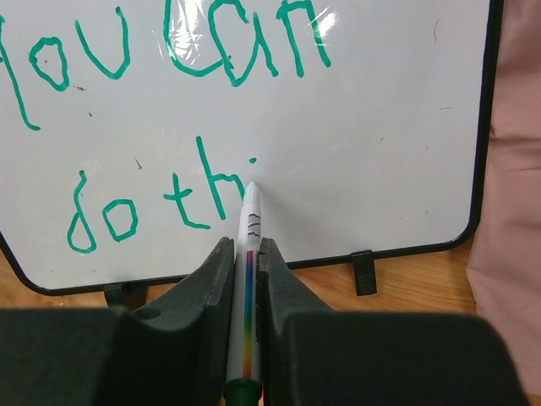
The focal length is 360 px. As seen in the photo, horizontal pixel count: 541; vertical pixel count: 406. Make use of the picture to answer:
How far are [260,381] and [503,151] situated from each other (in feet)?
0.610

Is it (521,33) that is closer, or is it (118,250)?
(521,33)

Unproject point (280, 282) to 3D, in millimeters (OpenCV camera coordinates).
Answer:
(3, 21, 97)

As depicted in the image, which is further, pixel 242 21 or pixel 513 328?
pixel 513 328

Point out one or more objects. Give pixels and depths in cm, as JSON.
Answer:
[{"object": "marker", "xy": [251, 222], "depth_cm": 16.2}]

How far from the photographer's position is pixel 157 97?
0.187 meters

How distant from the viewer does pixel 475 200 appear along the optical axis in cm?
20.6

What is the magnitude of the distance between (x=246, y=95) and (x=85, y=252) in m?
0.147

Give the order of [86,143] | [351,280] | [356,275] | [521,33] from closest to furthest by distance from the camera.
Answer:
[521,33], [86,143], [356,275], [351,280]

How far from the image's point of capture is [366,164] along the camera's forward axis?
0.651ft

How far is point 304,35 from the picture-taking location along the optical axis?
171mm

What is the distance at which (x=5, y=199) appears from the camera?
0.217 metres

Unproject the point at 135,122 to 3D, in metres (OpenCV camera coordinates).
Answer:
(-0.073, -0.043, 0.193)

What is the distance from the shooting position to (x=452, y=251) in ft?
0.821

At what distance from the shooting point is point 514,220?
204 mm

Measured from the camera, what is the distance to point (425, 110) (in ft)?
0.604

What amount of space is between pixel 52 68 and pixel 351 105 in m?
0.153

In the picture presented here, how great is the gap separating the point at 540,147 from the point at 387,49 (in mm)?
98
